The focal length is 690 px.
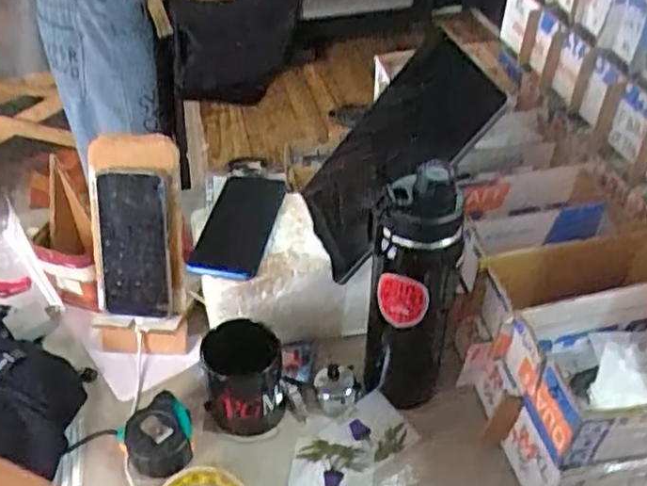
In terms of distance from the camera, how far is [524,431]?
2.250 ft

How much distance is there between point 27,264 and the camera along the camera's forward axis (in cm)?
96.0

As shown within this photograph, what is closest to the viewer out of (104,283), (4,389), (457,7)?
(4,389)

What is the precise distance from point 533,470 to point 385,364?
7.20 inches

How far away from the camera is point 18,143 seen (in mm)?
2613

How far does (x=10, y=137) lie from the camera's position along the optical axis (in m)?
2.633

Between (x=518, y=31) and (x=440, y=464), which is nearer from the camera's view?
(x=440, y=464)

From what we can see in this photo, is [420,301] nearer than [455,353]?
Yes

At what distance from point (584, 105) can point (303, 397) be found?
48.2cm

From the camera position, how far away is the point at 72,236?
0.862m

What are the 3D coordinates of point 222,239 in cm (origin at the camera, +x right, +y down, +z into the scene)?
(-13.0, -0.4, 87.7)

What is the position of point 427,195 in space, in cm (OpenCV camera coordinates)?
(8.7, -4.0, 60.5)

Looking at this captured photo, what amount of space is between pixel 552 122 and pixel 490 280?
0.306m

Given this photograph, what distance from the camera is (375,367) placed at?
0.778 m

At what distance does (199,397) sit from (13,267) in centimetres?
37.5

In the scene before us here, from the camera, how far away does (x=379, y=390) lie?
765 mm

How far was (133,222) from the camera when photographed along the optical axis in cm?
75.7

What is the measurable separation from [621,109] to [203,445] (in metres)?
0.591

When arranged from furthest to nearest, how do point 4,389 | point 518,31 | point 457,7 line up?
point 457,7
point 518,31
point 4,389

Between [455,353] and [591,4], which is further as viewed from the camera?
[591,4]

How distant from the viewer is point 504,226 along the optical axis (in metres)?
0.768

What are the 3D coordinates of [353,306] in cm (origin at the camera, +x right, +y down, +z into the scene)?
(3.3, 7.4, 81.3)

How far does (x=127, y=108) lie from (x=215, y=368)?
38.32 inches
